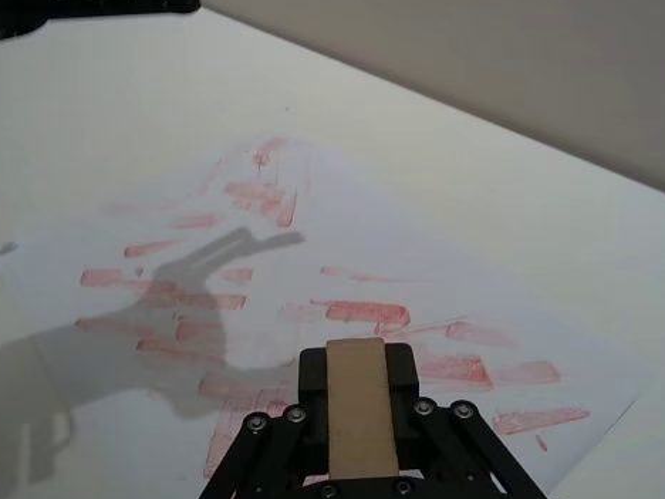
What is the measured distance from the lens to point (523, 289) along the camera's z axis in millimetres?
307

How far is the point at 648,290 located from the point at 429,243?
12.2cm

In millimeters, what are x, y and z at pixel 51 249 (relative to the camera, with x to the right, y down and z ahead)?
(-168, 0, 337)

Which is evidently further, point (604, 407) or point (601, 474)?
point (604, 407)

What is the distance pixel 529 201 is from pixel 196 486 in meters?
0.257

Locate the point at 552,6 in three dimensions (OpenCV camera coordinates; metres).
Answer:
(0.142, -0.157, 0.349)

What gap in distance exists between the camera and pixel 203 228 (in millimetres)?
346

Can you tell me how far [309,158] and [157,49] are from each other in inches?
9.84

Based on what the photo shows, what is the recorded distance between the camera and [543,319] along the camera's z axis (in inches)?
11.49

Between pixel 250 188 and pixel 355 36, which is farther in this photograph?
pixel 355 36

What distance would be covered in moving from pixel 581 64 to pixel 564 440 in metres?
0.241

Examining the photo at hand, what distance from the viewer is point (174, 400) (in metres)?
0.260

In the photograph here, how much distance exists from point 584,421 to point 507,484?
0.150 meters

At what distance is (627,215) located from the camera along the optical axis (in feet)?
1.131

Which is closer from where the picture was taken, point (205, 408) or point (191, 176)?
point (205, 408)

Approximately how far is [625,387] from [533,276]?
0.075 m

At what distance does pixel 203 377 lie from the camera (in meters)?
0.268

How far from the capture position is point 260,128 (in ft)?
1.413

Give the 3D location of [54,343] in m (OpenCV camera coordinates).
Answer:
(-0.141, 0.047, 0.287)

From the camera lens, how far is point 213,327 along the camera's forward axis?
290mm

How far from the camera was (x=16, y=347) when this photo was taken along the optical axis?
28.6cm

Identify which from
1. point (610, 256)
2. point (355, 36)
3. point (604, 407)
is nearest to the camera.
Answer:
point (604, 407)

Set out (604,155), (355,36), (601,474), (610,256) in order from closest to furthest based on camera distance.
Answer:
1. (601,474)
2. (610,256)
3. (604,155)
4. (355,36)
